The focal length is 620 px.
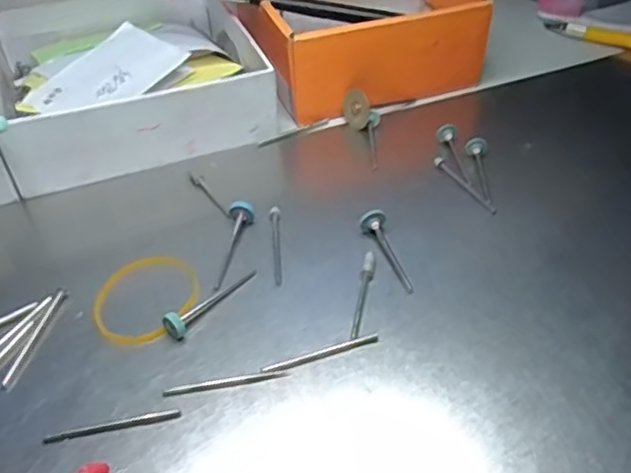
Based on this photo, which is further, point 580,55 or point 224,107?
point 580,55

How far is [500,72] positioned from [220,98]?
0.722ft

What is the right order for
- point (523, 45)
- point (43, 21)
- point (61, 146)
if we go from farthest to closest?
1. point (523, 45)
2. point (43, 21)
3. point (61, 146)

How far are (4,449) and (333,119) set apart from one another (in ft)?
0.736

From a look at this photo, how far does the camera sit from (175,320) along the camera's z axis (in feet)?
0.752

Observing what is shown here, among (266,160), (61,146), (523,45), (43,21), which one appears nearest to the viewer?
(61,146)

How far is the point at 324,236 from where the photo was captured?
0.269m

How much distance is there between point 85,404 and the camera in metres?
0.215

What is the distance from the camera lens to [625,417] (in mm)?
354

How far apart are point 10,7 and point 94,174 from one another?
0.147 metres

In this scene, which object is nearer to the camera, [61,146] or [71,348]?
[71,348]

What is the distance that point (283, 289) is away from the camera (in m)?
0.251

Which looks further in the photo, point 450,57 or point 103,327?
point 450,57

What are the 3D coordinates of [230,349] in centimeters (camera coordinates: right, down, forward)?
(-3.1, 4.1, 23.0)

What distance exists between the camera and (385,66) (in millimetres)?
337

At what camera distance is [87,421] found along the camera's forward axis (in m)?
0.210

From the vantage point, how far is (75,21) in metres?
0.390

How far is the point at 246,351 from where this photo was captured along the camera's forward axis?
22.9cm

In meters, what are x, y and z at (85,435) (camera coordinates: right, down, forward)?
(-0.075, 0.065, 0.206)

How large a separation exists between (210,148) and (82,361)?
0.132 m

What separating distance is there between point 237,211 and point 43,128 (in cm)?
9.6

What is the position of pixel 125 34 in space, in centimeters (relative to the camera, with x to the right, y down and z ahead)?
(-10.4, -11.1, 34.6)

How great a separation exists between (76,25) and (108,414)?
0.894ft
